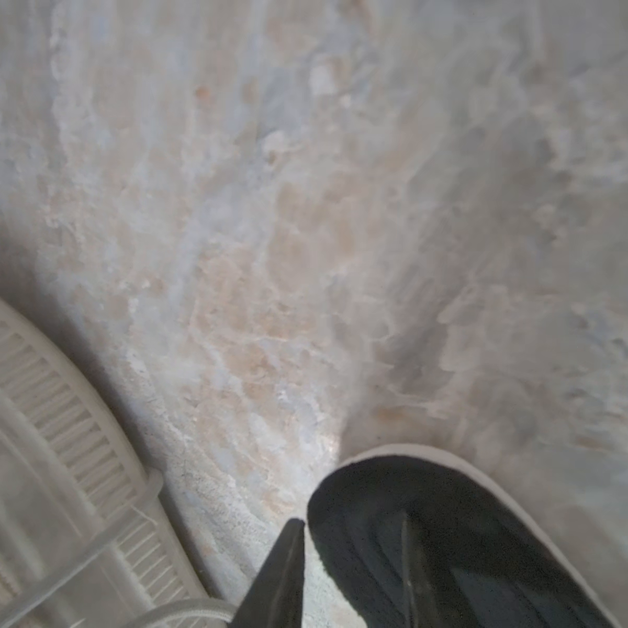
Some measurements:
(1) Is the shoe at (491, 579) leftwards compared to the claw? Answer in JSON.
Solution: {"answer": false}
